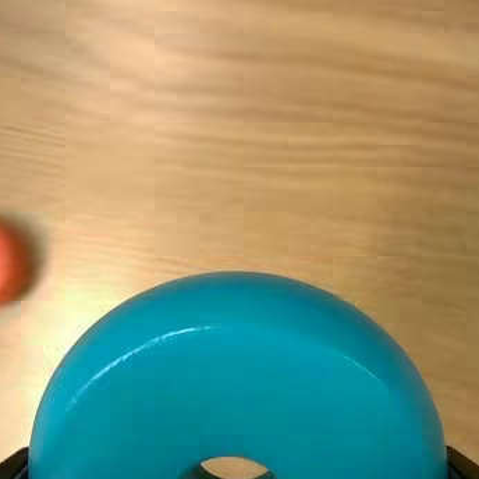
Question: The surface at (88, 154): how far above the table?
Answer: 0.0 cm

